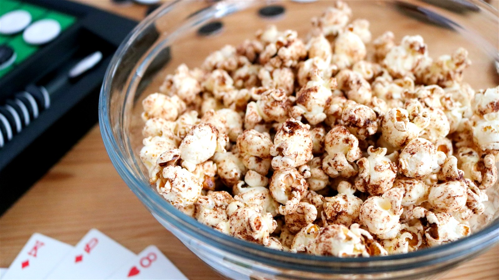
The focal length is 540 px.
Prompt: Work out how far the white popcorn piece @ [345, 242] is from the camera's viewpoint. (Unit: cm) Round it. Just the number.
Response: 22

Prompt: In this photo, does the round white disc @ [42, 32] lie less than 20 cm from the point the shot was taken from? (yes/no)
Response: No.

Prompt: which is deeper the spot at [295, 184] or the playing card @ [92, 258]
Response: playing card @ [92, 258]

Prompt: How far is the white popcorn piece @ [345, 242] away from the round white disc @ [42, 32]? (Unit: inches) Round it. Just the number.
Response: 12

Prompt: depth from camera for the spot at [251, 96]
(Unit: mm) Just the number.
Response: 301

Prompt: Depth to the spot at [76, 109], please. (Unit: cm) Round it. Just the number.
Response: 36

